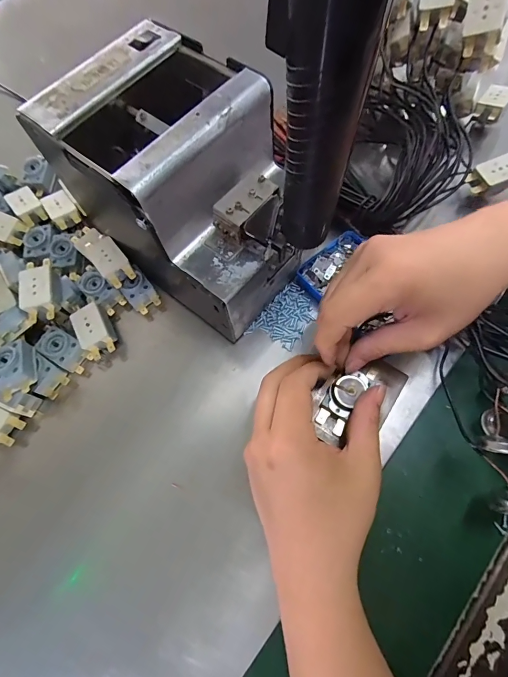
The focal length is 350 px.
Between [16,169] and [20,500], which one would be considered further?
[16,169]

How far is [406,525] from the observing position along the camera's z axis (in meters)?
0.27

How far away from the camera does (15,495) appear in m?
0.31

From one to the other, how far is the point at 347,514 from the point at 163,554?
0.24 meters

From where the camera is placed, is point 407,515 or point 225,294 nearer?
point 225,294

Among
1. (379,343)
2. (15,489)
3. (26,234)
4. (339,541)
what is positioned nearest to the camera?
(339,541)

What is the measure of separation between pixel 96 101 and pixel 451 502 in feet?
1.29

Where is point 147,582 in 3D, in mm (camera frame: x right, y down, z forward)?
(-104, 238, 339)

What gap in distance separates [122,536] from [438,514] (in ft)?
0.96

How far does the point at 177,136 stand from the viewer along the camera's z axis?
0.21m

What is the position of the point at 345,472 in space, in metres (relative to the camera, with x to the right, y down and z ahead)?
(0.056, 0.082, 0.213)

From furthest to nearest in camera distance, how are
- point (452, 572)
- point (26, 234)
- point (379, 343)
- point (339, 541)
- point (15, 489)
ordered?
point (26, 234), point (15, 489), point (452, 572), point (379, 343), point (339, 541)

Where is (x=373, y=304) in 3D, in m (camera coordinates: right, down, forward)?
(0.068, -0.020, 0.199)

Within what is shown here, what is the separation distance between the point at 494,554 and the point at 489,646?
0.06 metres

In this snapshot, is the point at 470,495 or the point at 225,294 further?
the point at 470,495

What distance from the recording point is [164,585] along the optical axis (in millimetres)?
344

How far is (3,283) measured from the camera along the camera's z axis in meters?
0.33

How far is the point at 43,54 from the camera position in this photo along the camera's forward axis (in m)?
0.50

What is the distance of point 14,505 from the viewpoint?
0.31 m

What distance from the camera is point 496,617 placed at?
0.812 feet

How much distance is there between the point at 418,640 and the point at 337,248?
12.37 inches

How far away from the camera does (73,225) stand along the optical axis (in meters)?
0.36

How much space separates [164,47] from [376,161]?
0.28 metres
